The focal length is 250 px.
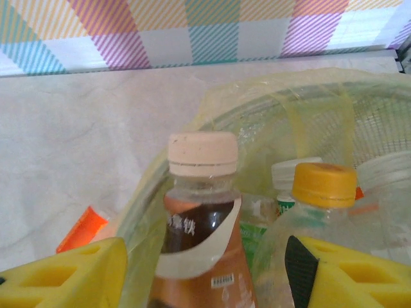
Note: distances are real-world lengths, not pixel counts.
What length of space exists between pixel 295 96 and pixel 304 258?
93mm

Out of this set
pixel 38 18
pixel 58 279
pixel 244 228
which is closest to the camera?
pixel 58 279

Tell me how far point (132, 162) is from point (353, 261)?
0.401 meters

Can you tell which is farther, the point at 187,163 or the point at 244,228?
the point at 244,228

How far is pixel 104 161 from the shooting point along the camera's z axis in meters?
0.440

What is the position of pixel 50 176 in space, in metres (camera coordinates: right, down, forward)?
(-0.267, 0.037, 0.438)

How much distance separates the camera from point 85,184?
1.404 feet

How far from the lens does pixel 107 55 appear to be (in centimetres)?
48.4

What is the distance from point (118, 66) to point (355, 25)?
45.2cm

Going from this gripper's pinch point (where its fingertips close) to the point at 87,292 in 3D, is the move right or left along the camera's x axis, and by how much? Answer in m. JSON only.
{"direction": "left", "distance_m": 0.031}

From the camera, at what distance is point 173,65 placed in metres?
0.517

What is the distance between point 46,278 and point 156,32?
447 millimetres

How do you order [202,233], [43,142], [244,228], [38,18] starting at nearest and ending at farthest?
[202,233], [244,228], [38,18], [43,142]

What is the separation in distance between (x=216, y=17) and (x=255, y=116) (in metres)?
0.340

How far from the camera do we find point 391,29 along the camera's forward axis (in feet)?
1.499

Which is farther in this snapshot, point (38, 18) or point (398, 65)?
point (398, 65)

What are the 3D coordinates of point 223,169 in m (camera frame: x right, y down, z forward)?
(0.009, 0.006, 0.112)

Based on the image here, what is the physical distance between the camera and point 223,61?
0.509 metres

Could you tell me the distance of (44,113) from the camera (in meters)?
0.484

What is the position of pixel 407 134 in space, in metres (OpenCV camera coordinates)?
(0.128, -0.012, 0.156)

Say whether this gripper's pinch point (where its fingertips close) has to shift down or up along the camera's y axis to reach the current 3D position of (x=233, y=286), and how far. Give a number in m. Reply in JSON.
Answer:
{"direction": "down", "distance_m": 0.021}

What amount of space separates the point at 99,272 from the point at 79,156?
42.2 cm

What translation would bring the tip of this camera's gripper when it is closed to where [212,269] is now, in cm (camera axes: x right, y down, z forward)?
(0.3, 1.3, 1.2)

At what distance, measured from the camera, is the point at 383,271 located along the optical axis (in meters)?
0.065

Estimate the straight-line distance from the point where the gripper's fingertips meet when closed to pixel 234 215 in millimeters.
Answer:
23

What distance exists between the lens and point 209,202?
0.107 meters

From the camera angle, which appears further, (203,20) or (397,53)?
(397,53)
